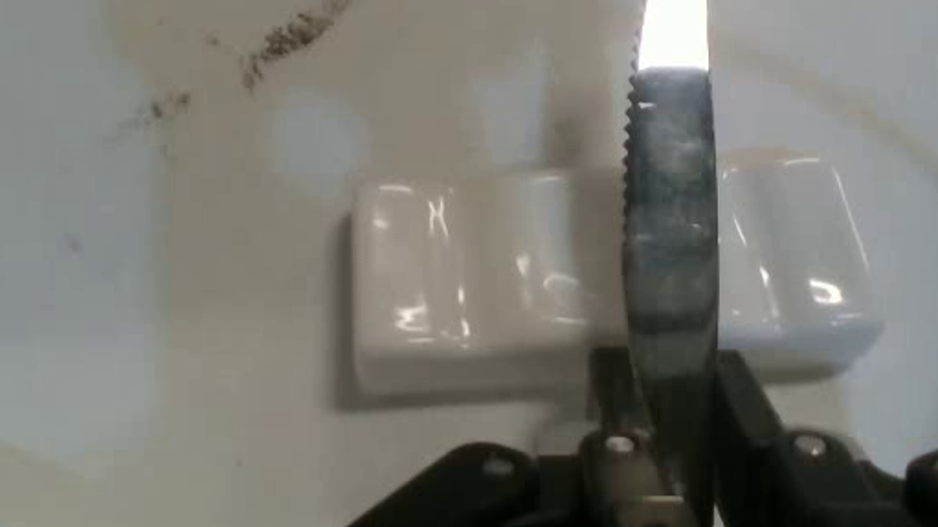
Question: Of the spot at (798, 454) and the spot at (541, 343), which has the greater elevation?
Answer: The spot at (798, 454).

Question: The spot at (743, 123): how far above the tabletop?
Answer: 0.0 cm.

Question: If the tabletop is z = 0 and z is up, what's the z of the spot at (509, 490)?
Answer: 8.9 cm.

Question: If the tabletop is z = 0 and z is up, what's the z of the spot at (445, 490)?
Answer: 8.9 cm.

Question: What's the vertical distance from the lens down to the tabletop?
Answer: 22.2 cm.

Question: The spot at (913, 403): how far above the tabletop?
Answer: 0.0 cm.

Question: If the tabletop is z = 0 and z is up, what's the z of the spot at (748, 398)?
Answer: 6.8 cm.

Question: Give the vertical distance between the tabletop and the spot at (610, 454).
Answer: 8.6 cm.

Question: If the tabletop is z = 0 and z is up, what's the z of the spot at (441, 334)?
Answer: 1.7 cm.

